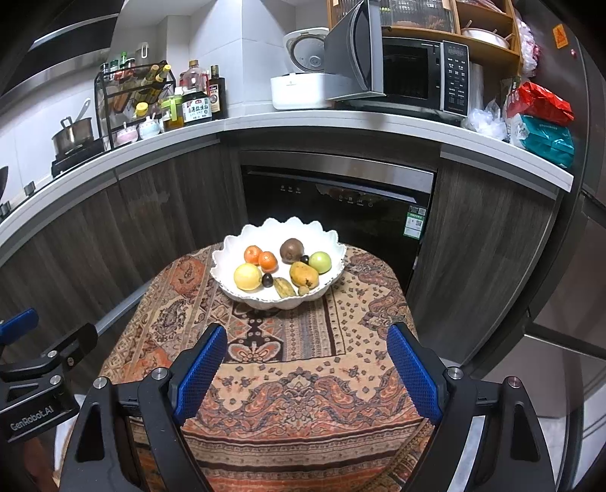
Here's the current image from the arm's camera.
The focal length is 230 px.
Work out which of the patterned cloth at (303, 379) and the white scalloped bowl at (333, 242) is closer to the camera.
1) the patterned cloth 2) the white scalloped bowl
1
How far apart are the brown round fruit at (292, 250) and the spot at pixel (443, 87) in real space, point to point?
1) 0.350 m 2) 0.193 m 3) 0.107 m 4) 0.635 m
4
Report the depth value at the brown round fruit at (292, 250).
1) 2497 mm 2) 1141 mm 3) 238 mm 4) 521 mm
4
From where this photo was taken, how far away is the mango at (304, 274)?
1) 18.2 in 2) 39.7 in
1
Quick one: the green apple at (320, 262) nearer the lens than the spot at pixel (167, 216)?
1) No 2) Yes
2
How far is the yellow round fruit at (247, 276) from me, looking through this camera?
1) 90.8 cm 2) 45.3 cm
2
